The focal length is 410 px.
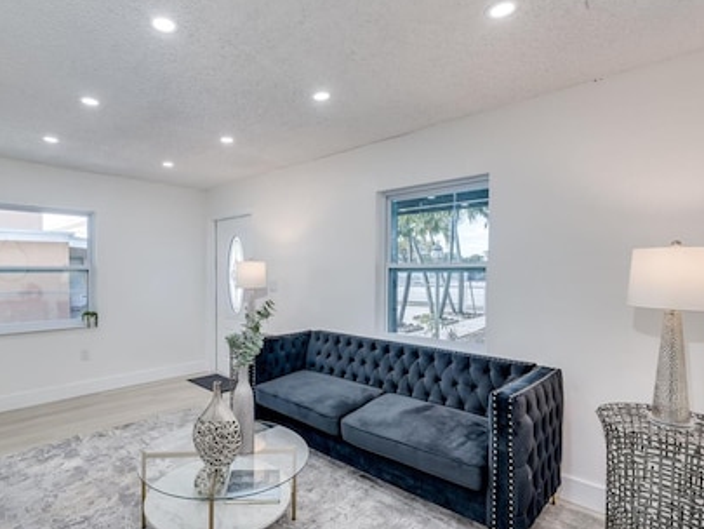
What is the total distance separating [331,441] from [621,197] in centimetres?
240

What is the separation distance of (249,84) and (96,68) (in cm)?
89

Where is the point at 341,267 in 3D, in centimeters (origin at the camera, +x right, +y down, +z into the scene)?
(-15, 2, 407)

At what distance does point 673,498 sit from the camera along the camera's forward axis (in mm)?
2111

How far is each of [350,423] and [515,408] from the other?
1.05 m

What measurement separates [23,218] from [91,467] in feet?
9.56

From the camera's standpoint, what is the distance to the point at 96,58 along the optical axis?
6.80 ft

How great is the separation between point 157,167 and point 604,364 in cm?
437

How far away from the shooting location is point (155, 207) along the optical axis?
5088mm

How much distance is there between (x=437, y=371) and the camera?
10.6ft

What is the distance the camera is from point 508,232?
10.2 ft

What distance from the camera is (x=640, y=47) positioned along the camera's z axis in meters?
2.42

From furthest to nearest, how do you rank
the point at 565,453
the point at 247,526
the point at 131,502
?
the point at 565,453 → the point at 131,502 → the point at 247,526

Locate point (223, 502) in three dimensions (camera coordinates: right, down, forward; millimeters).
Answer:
(-711, 1277, 2140)

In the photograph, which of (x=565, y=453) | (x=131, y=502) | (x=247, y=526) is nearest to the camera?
(x=247, y=526)

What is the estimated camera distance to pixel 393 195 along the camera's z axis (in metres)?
3.86

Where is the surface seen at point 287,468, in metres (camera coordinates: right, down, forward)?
(-0.38, 1.14, 2.27)

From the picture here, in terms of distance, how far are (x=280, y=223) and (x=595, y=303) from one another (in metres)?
3.01

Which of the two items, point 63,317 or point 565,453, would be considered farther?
point 63,317

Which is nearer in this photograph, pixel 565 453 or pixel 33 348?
pixel 565 453

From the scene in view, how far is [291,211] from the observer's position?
451 centimetres

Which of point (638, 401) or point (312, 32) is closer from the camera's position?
point (312, 32)

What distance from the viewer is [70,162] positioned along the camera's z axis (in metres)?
4.01
